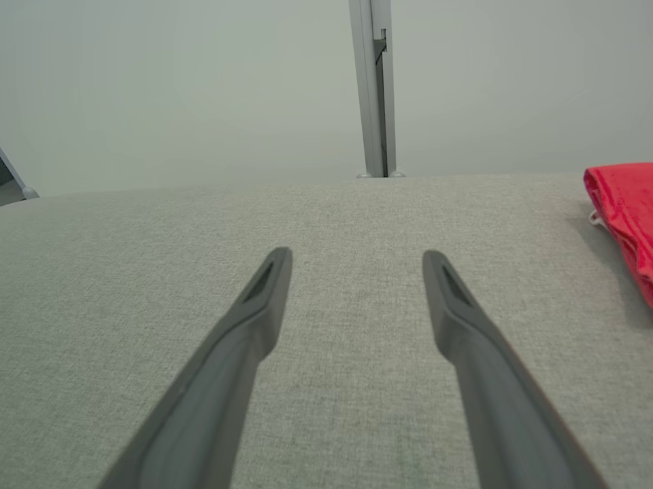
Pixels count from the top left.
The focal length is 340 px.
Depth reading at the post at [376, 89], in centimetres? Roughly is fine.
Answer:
62 cm
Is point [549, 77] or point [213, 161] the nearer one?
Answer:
Point [549, 77]
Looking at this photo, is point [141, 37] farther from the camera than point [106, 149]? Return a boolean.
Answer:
False
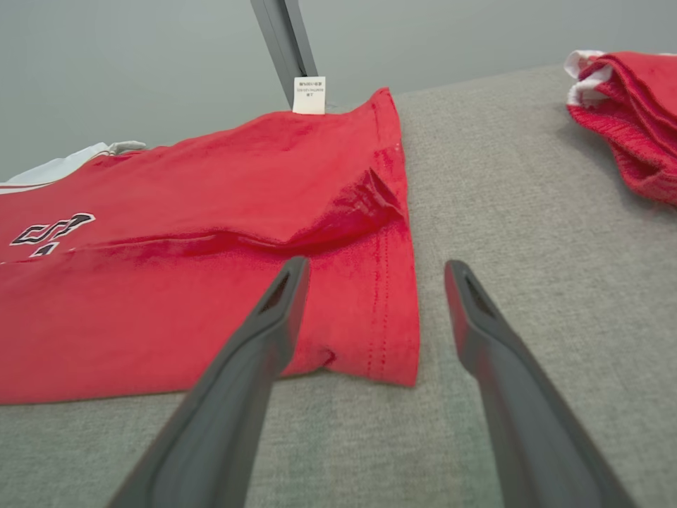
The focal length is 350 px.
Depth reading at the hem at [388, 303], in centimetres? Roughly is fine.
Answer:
14 cm
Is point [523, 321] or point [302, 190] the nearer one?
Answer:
Point [523, 321]
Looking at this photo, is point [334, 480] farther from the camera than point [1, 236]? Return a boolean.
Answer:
False
